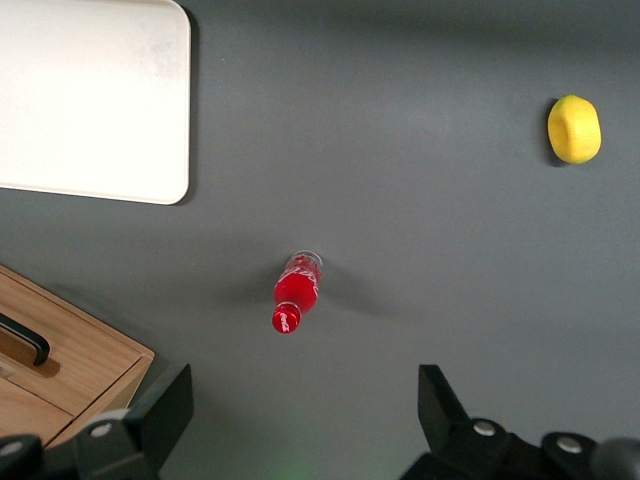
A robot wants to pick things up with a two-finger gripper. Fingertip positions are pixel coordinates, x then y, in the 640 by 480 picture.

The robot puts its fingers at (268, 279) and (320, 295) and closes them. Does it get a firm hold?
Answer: No

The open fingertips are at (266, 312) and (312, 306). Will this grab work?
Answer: Yes

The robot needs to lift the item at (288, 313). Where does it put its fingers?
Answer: [[267, 303], [311, 318]]

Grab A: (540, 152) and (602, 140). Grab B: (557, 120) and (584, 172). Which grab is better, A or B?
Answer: A

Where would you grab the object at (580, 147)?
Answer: [[540, 146], [600, 118]]

